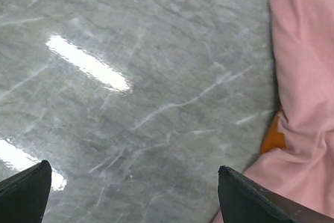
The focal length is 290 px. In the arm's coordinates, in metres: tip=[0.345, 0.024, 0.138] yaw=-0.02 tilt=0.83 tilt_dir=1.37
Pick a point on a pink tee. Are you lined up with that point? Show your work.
Pink tee: at (332, 82)
Going straight down, the gripper lands at: (113, 145)
Offset right in the picture ≈ 0.206 m
Offset up in the picture ≈ 0.061 m
Picture right, in the arm's axes = (cos(yaw), sin(yaw)) = (cos(-0.02), sin(-0.02)) = (1.000, -0.020)
Picture up, in the arm's axes = (-sin(yaw), cos(yaw)) = (0.020, 1.000)
Move = offset right × picture right + offset up × picture up = 0.206 × (1.000, -0.020) + 0.061 × (0.020, 1.000) = (0.207, 0.057) m
Target = tip + move = (0.345, 0.024) + (0.207, 0.057) = (0.552, 0.081) m
Length of the move = √(0.207² + 0.057²) = 0.215 m
Lined up (within 0.02 m)? 0.215 ≥ 0.02, so no
